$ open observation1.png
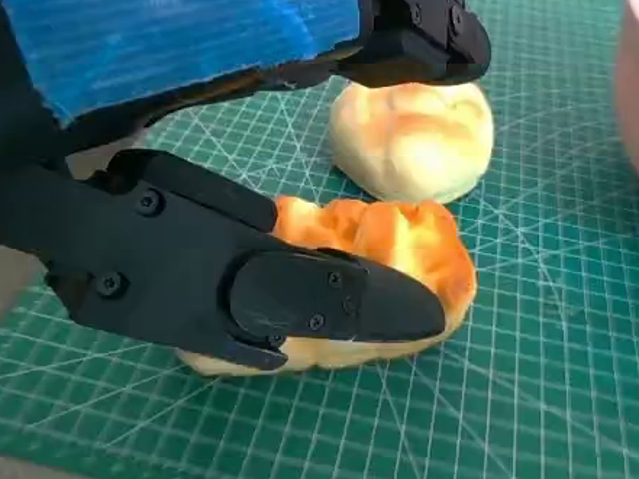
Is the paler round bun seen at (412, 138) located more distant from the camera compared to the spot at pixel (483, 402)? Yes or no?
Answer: Yes.
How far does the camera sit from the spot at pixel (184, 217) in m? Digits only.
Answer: 0.090
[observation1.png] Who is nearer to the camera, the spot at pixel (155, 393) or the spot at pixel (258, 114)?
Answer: spot at pixel (155, 393)
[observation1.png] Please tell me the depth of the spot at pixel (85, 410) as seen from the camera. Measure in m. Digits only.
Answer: 0.200
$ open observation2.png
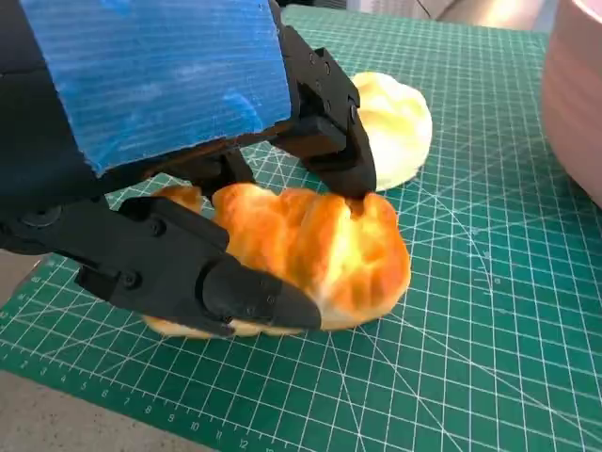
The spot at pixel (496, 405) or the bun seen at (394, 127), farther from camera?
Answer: bun seen at (394, 127)
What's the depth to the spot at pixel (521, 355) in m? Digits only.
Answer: 0.150
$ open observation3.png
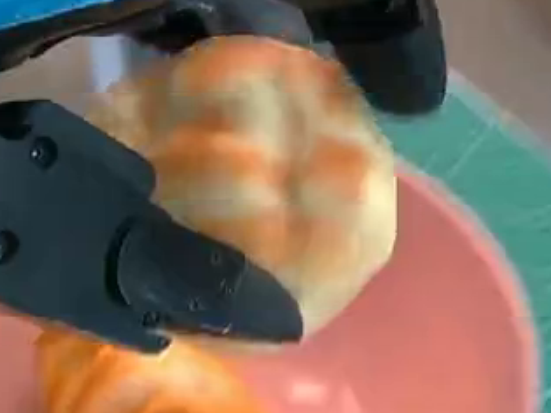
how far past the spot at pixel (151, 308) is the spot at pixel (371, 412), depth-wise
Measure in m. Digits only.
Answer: 0.150
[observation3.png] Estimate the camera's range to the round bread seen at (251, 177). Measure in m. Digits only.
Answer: 0.136
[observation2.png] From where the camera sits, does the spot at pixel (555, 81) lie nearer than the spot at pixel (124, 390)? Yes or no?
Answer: No.
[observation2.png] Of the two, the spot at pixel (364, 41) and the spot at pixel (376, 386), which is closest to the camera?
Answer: spot at pixel (376, 386)
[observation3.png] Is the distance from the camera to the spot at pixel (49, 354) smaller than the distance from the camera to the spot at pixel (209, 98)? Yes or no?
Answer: No.
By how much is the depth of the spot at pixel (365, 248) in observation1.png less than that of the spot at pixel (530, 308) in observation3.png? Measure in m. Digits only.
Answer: 0.152
